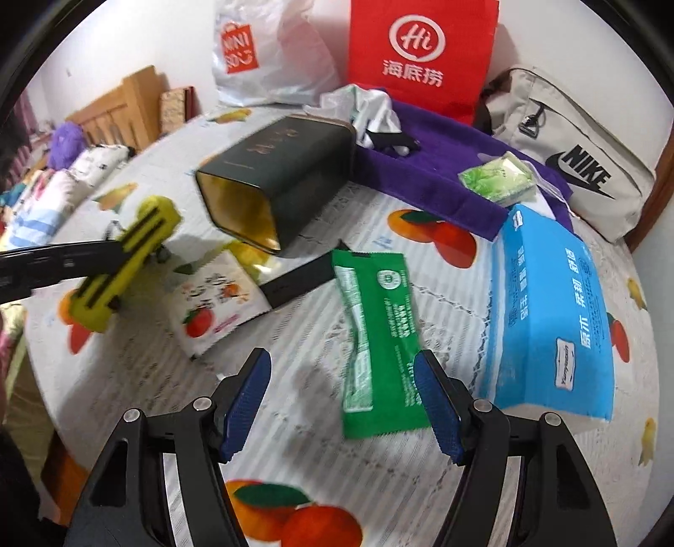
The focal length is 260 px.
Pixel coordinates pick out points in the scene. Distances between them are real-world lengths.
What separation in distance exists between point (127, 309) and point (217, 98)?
72.3 cm

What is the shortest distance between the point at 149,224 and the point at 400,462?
0.204m

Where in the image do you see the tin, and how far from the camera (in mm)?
(277, 185), 145 mm

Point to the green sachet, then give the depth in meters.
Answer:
[379, 336], 0.150 meters

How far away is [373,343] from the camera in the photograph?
146 millimetres

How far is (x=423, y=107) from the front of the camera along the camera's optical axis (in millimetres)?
334

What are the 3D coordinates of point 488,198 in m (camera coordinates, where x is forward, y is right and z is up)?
(0.209, 0.138, 0.084)

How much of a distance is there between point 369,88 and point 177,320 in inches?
17.27

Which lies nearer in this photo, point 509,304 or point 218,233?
point 509,304

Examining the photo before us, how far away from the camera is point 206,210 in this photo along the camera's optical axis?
18.8cm

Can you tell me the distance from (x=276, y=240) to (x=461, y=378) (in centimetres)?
15.3

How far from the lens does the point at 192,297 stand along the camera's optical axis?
15.9cm

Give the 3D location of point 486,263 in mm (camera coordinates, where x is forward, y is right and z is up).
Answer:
(198, 123, 20)

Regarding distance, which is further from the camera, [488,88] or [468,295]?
[488,88]

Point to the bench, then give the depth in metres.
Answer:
[294,463], 0.113 metres

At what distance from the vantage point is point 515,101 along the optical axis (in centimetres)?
25.5

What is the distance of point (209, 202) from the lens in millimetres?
176

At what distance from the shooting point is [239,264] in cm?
17.8

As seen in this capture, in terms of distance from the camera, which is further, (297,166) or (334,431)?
(297,166)

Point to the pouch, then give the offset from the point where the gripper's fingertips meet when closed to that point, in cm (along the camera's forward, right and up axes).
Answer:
[219,303], offset (2.7, -8.1, 2.6)

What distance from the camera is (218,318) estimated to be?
5.90 inches
